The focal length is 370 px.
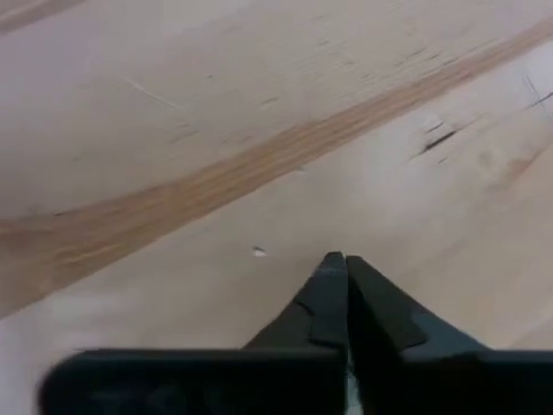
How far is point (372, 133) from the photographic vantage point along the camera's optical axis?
0.348 ft

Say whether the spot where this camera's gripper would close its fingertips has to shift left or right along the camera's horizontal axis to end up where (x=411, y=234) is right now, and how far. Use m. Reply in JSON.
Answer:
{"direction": "right", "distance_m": 0.021}

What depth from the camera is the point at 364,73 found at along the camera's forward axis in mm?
104

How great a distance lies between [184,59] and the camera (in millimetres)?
96

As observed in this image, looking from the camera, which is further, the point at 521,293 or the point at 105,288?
the point at 521,293

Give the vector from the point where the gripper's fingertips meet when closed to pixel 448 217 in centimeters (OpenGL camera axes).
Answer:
(3.3, 1.7, -0.5)

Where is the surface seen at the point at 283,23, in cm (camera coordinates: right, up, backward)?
(0.2, 4.9, -9.9)

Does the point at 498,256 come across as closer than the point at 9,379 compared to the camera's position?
No

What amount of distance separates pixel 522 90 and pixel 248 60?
88mm

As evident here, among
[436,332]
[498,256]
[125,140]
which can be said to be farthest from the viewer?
[498,256]

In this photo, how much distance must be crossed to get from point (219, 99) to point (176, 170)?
0.021 meters

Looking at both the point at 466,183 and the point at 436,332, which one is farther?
the point at 466,183

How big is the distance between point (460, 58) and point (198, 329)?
110 millimetres

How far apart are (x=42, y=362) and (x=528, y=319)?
148 mm

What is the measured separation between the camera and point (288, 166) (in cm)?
10.3

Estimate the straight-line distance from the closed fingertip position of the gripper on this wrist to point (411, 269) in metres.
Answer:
0.022

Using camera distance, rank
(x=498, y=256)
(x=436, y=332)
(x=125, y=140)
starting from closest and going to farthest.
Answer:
(x=436, y=332) → (x=125, y=140) → (x=498, y=256)

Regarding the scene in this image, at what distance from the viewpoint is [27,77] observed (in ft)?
0.299

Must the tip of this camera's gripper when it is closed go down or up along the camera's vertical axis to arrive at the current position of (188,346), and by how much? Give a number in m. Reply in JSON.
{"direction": "down", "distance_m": 0.018}

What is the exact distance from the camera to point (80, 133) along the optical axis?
0.093 metres

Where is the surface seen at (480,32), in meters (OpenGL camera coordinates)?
(0.063, 0.054, -0.108)

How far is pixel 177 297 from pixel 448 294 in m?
0.083

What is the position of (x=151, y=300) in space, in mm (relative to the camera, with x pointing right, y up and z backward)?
(-32, -24, -101)

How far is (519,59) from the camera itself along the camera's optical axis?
0.365 ft

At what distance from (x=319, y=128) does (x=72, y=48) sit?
0.063 metres

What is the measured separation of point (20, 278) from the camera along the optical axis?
0.095m

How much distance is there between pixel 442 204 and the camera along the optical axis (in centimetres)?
11.2
